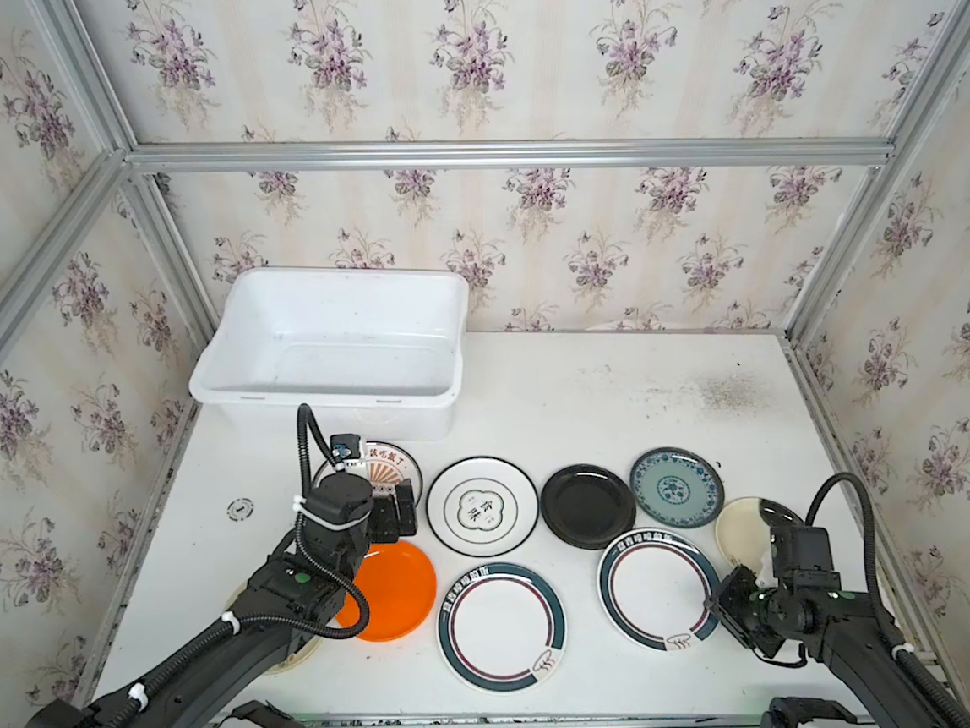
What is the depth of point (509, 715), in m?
0.803
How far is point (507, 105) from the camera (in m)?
0.975
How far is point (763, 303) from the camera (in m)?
1.258
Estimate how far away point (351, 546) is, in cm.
65.4
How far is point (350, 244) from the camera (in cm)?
115.8
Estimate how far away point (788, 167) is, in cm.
104.5
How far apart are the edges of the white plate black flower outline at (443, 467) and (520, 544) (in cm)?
17.7
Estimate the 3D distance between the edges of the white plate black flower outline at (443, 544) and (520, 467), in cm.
17.6
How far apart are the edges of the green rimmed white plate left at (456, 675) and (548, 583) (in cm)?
17.6
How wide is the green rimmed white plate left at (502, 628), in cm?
17.8
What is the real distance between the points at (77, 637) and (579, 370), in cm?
90.0
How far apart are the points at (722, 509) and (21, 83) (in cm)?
112.8
